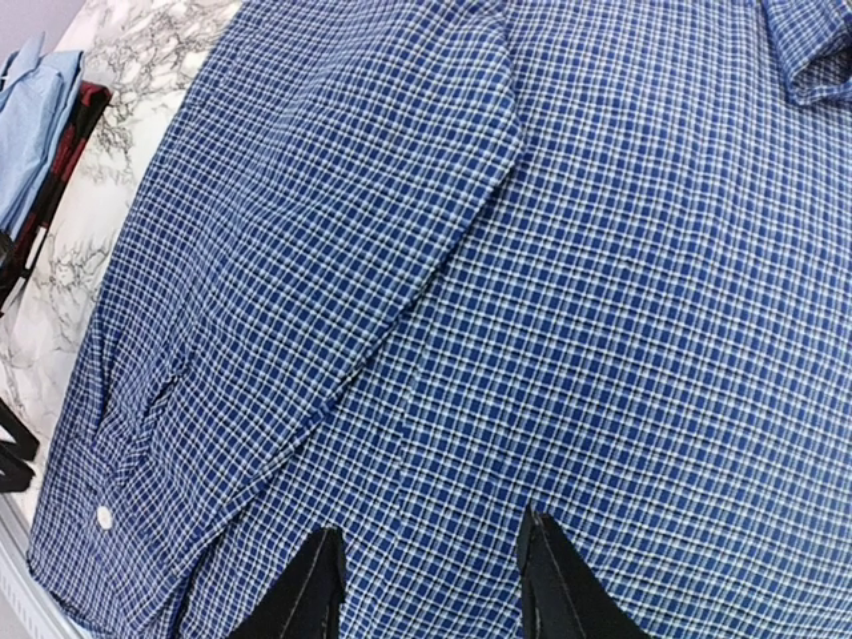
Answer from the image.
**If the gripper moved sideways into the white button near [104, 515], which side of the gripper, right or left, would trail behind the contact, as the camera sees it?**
Right

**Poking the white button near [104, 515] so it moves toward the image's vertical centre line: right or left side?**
Left

